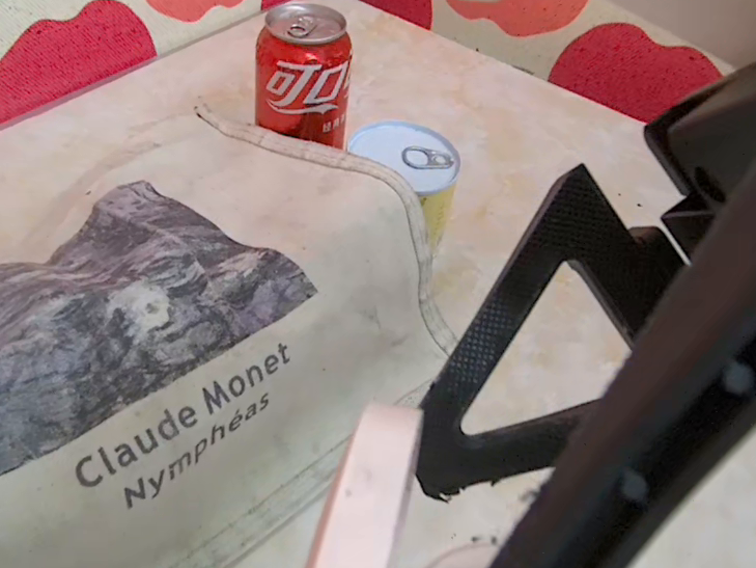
- range the red can located at (303, 39) to the yellow can located at (414, 152) (mm): 99
- the red can located at (303, 39) span across (mm): 60
